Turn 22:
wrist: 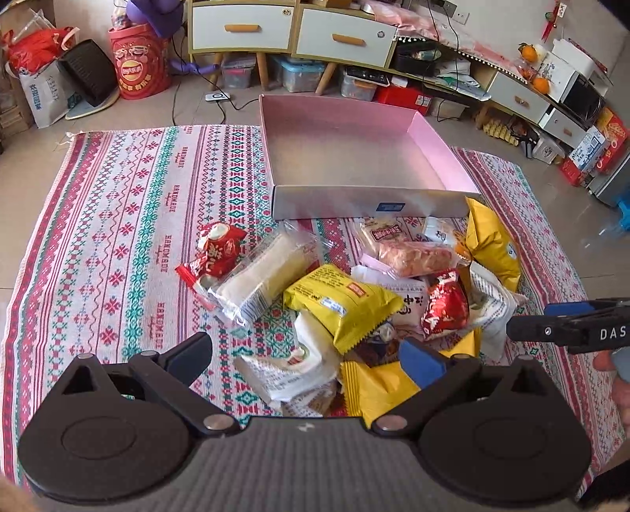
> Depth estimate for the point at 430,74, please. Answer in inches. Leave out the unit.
38
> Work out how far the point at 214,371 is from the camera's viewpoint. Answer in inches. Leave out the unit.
8
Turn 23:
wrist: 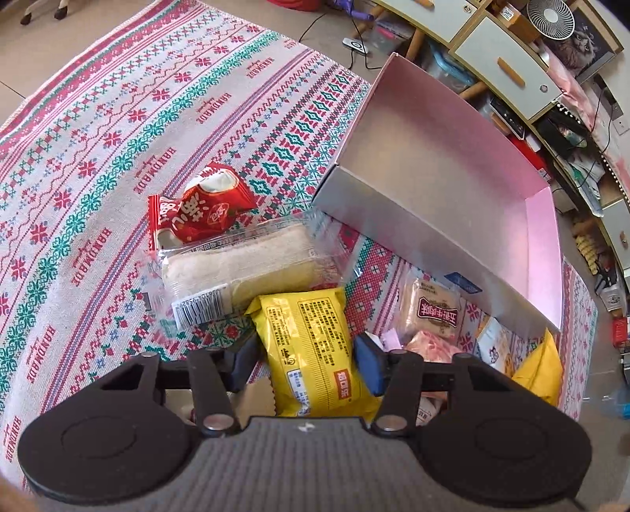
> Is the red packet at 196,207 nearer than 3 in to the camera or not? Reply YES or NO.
NO.
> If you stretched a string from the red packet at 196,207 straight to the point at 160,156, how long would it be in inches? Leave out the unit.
3
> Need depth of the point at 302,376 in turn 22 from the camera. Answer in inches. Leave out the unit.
7
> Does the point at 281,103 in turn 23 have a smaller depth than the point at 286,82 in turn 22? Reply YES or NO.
YES.
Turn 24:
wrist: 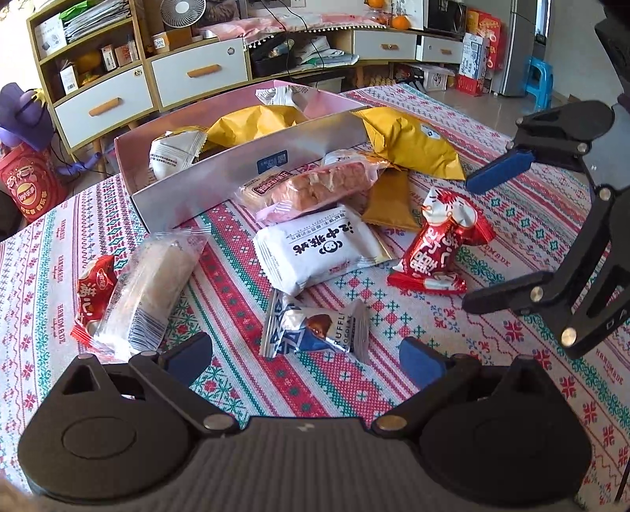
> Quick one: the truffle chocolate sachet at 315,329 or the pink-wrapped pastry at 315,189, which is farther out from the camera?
pink-wrapped pastry
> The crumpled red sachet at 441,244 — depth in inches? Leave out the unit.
6
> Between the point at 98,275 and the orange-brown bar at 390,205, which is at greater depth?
orange-brown bar at 390,205
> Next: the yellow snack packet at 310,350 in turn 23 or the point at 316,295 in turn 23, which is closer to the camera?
yellow snack packet at 310,350 in turn 23
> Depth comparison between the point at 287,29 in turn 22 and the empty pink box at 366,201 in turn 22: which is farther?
point at 287,29 in turn 22
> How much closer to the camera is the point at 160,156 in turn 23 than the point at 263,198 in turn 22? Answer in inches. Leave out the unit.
5
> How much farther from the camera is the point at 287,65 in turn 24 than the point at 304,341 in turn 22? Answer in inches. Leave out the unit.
33
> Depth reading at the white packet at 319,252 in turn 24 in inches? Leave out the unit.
7
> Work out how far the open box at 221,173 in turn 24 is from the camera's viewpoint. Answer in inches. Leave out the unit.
9
